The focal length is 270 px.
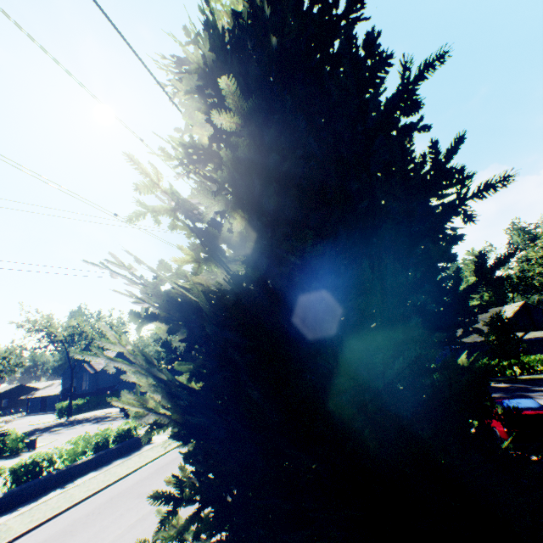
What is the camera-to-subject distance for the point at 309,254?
1.66 m

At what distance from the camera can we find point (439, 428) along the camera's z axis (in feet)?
4.37

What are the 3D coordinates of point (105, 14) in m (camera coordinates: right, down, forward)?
(-1.51, -2.34, 2.48)

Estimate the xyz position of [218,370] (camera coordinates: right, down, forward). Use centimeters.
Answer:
(-36, 67, 184)

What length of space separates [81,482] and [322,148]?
21313 millimetres

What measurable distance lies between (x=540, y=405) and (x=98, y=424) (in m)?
41.6

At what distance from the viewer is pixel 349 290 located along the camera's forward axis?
226 cm

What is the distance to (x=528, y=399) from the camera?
33.2 ft

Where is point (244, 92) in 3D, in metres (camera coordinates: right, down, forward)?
(-0.21, -1.38, 2.09)

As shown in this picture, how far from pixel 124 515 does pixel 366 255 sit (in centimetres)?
1516

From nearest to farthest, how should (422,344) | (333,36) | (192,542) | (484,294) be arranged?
(422,344)
(192,542)
(333,36)
(484,294)

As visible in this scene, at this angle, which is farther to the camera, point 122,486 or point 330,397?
point 122,486

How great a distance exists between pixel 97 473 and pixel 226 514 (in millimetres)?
20427

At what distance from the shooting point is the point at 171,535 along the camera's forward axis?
1507 millimetres

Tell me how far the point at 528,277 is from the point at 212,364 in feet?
274

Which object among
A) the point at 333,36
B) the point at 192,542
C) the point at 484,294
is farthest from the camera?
the point at 484,294

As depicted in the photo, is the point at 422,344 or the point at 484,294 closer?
the point at 422,344

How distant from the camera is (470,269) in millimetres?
72125

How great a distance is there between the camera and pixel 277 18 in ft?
7.89

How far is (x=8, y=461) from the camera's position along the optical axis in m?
22.0

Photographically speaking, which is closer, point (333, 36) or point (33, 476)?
point (333, 36)

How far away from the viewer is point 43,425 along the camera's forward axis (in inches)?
1543

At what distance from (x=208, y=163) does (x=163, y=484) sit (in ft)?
54.6
